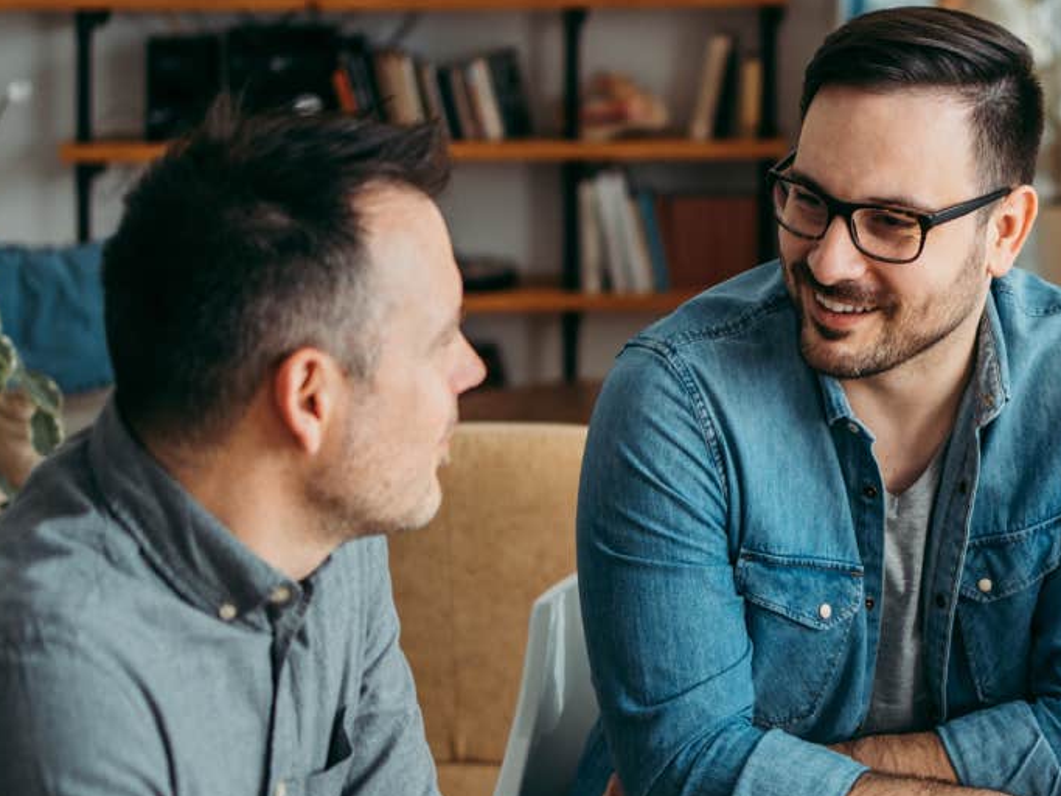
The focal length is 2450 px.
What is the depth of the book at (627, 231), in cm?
678.5
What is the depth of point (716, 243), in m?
6.859
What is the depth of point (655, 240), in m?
6.816
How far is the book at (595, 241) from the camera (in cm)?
681.2
